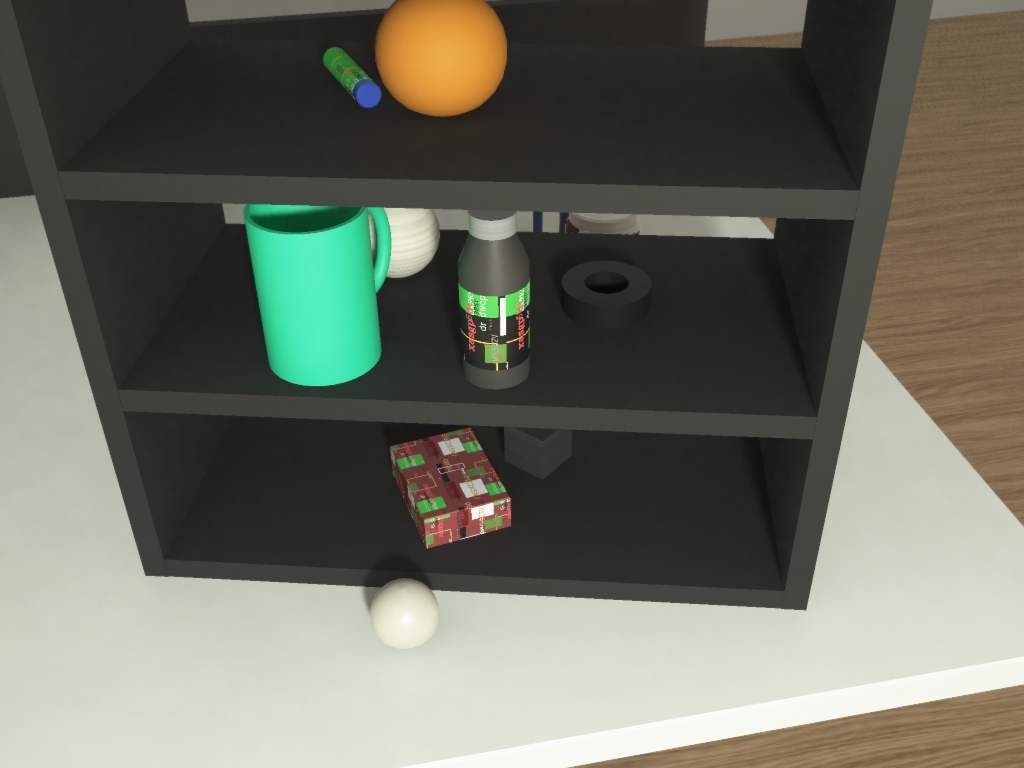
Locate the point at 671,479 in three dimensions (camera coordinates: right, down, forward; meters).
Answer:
(0.128, 0.076, 0.868)

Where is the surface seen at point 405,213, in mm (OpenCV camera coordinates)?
(-77, -123, 785)

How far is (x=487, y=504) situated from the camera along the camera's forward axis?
803 millimetres

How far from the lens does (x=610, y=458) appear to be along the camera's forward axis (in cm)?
89.0

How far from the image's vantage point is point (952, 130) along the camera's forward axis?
3120 mm

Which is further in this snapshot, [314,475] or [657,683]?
[314,475]

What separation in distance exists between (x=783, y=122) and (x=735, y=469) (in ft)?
1.02

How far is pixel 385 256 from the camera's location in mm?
759

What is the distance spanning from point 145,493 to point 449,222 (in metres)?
0.61

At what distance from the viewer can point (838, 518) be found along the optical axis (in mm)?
854

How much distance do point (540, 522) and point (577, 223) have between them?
13.44 inches

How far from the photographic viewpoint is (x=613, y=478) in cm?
87.0

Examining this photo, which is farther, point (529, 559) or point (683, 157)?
point (529, 559)

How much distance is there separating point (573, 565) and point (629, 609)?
5.1 cm

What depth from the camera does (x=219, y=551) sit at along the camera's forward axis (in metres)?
0.81

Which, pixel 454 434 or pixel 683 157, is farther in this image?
pixel 454 434

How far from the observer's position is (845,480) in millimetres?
891
